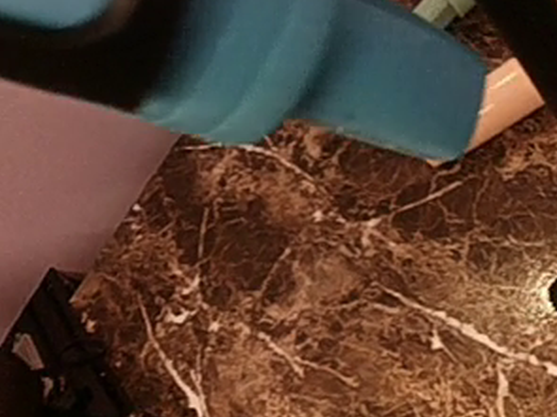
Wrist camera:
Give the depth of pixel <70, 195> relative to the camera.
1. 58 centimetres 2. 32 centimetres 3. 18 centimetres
1
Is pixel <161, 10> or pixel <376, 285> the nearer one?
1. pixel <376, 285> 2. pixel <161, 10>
2
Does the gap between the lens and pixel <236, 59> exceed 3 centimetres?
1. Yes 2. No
1
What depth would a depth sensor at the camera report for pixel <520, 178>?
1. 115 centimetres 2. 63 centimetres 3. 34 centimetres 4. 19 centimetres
3
